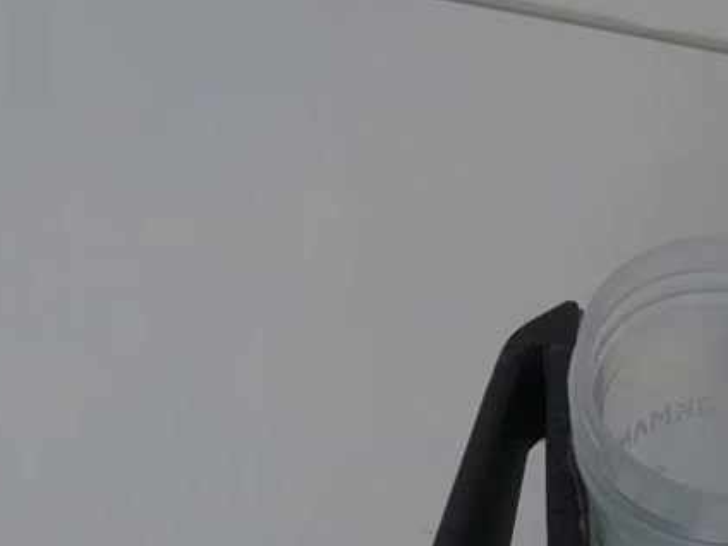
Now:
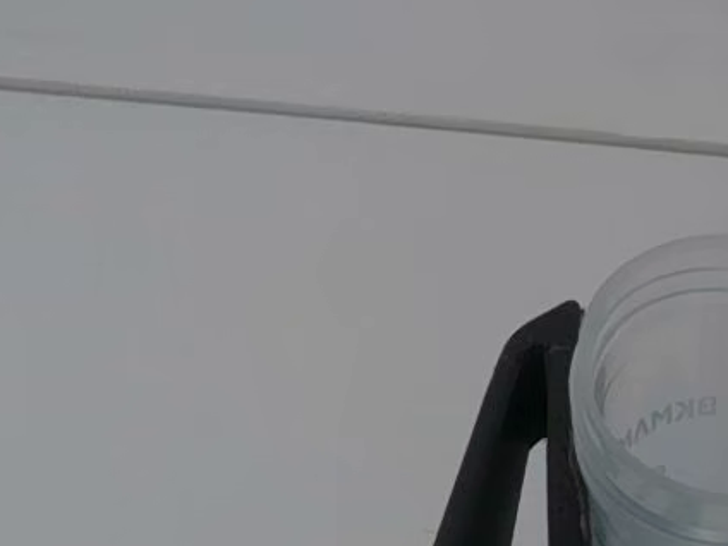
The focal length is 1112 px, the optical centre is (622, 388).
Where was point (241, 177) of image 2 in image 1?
[245, 33]
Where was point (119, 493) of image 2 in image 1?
[108, 352]
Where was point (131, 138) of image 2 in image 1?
out of view
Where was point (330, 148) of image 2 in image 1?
[339, 11]
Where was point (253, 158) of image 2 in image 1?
[258, 14]
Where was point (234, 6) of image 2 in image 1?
out of view
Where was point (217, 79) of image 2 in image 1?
out of view
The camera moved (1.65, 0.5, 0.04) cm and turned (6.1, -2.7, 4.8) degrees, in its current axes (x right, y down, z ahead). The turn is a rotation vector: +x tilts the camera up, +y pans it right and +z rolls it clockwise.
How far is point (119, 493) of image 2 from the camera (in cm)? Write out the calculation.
Match in image 1: (108, 352)
Lens distortion: small
Corrected for the turn = (108, 352) rotated by (-6.1, 2.7, -4.8) degrees = (172, 510)
Shift in x = 172 − 119 = 53 px
Pixels from centre = 172 − 622 = -450 px
Depth = (focal length × move right − pixels from centre × move ahead) ÷ shift = (1112 × 1.65 − (-450) × 0.04) ÷ 53 = (1834.8 − (-18)) ÷ 53 = 1852.8 ÷ 53 = 35.0 cm
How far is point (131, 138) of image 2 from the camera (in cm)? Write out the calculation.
Match in image 1: out of view, so can't triangulate
Estimated depth ≈ 38.9 cm
